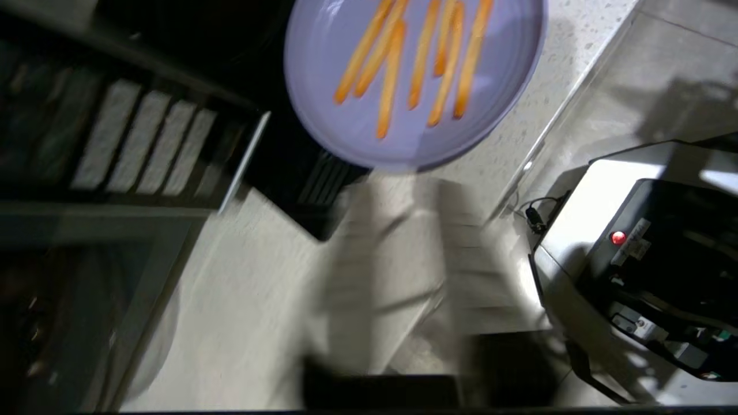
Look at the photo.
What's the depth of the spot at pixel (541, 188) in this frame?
103 cm
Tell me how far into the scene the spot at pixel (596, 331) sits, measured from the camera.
77 cm
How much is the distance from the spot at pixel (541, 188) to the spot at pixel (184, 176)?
97 cm
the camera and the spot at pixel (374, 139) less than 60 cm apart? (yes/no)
yes
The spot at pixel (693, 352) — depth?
74 cm
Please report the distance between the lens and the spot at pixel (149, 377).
44 cm
